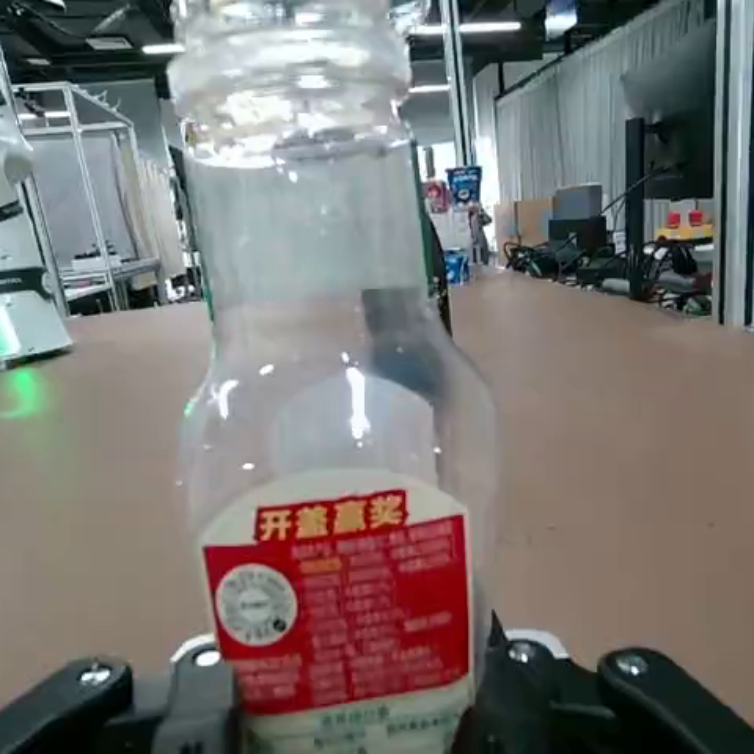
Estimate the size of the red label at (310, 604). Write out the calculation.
Actual span ≈ 4.0 cm
Edge pixels: (216, 618), (466, 583)
Apparent span = √((466 − 216)² + (618 − 583)²) = 252 px
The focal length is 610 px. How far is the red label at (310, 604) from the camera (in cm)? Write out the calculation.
Distance = focal length × actual span / apparent span = 610 × 4.0 / 252 = 9.7 cm
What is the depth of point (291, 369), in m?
0.099
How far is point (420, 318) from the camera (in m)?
0.108
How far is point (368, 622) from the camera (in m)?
0.096
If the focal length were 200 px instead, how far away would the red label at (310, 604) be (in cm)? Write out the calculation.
Distance = focal length × actual span / apparent span = 200 × 4.0 / 252 = 3.2 cm
